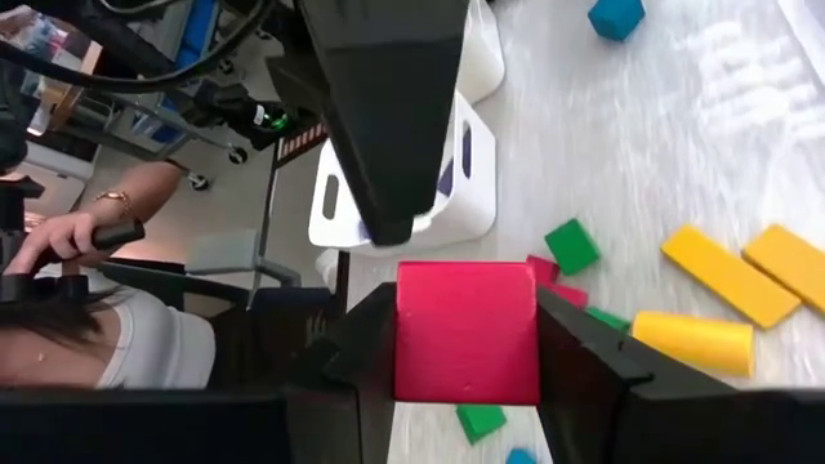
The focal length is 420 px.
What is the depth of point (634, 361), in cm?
6.5
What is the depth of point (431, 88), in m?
0.09
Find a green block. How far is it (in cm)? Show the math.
Location: (569, 240)
Edge pixels: (560, 227), (584, 267)
Size in the image = √((584 - 560)² + (267 - 227)²) = 47 px
Actual size ≈ 3.7 cm
Depth = focal length · actual size / size in the image = 420 · 3.7 / 47 = 33.1 cm
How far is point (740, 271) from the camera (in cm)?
25.7
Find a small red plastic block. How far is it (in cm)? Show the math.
Location: (465, 302)
Edge pixels: (467, 402), (468, 263)
Size in the image = √((468 - 467)² + (402 - 263)²) = 139 px
Actual size ≈ 2.9 cm
Depth = focal length · actual size / size in the image = 420 · 2.9 / 139 = 8.8 cm
